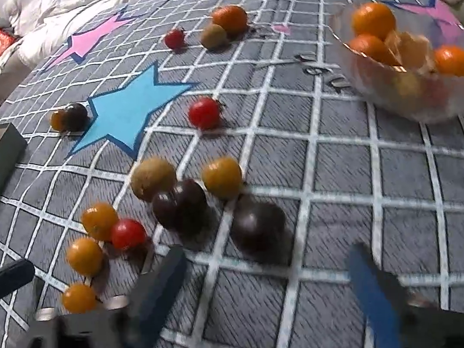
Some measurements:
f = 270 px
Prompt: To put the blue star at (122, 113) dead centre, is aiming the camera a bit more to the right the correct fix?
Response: no

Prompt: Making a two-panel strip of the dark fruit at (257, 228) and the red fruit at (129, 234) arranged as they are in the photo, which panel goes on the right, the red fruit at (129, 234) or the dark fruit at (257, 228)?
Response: the dark fruit

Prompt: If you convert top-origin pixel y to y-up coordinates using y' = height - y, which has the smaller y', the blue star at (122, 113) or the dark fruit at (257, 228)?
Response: the dark fruit

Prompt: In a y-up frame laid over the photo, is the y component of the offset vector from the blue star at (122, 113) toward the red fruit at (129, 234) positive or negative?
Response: negative

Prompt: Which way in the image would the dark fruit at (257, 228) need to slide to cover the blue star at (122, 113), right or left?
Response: left

